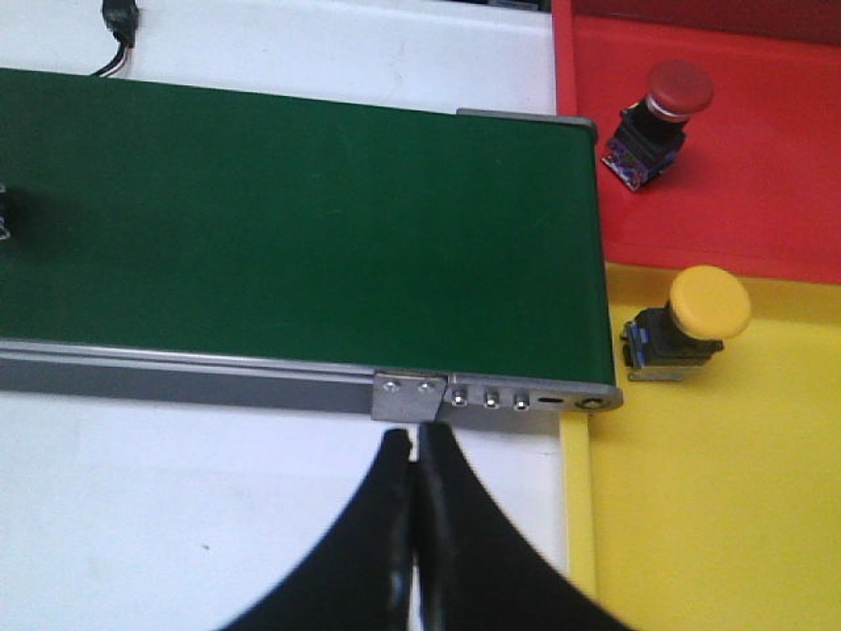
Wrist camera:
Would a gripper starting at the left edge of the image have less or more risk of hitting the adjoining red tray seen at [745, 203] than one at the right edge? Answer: less
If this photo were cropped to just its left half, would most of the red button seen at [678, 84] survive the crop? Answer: no
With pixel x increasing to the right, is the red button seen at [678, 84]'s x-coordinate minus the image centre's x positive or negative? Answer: positive
